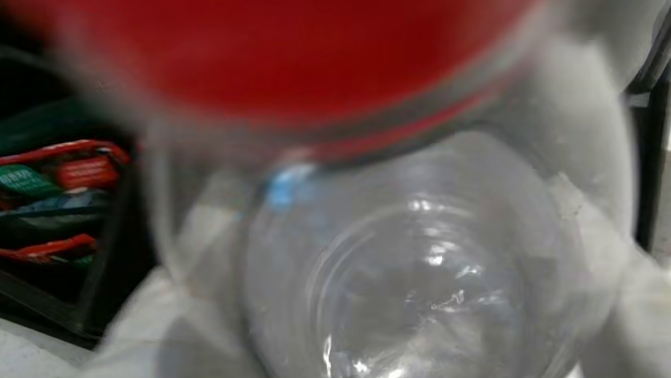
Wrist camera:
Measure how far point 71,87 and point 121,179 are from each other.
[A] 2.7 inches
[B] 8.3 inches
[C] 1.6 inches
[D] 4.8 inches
[C]

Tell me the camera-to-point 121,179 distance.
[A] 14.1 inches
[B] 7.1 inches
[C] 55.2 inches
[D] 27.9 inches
[B]

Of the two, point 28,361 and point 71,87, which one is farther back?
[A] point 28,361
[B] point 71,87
[A]

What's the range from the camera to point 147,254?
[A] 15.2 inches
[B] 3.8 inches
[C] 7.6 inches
[C]

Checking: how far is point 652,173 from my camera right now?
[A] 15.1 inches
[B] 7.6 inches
[B]

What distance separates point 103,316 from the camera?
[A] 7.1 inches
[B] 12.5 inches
[A]

